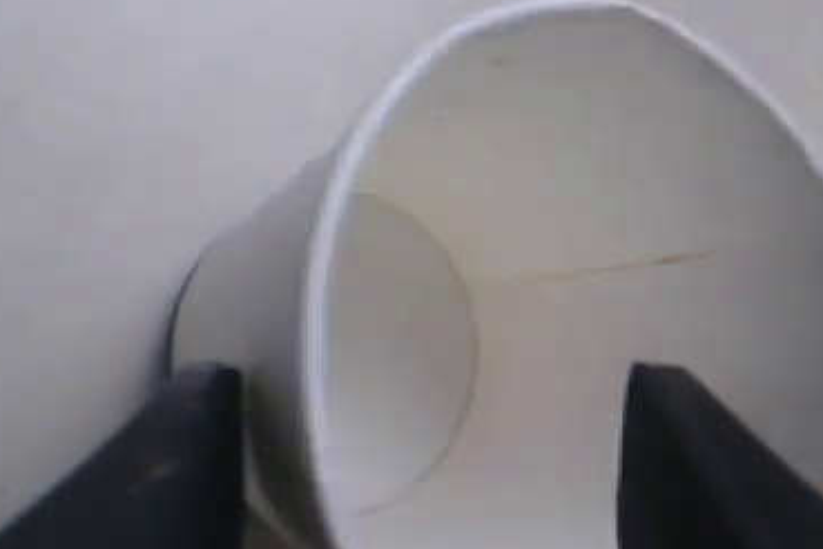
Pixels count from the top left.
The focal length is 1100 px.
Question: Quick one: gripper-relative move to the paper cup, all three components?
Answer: 1.9 cm right / 1.0 cm up / 4.6 cm forward

